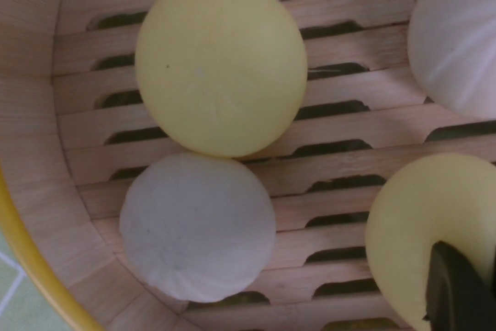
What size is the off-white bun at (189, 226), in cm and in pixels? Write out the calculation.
Physical size: about 5.0 cm
Opposite edges: (120, 214), (273, 242)
Size in the image = sqrt((273 - 120)^2 + (242 - 214)^2) = 156 px
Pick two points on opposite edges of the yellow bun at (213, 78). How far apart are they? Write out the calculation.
Physical size: about 5.2 cm
Opposite edges: (137, 78), (307, 78)
Size in the image = 307 - 137 = 170 px
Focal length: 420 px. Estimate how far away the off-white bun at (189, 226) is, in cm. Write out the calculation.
Distance from the camera = focal length * physical size / size in the image = 420 * 5.0 / 156 = 13.5 cm
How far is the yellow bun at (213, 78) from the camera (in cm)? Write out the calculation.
Distance from the camera = focal length * physical size / size in the image = 420 * 5.2 / 170 = 12.8 cm
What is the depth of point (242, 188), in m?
0.135
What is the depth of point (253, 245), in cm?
13.4
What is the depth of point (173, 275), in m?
0.130
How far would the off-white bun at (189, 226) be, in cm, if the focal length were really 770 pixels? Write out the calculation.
Distance from the camera = focal length * physical size / size in the image = 770 * 5.0 / 156 = 24.7 cm
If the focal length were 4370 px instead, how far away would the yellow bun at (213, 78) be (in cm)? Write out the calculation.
Distance from the camera = focal length * physical size / size in the image = 4370 * 5.2 / 170 = 133.7 cm
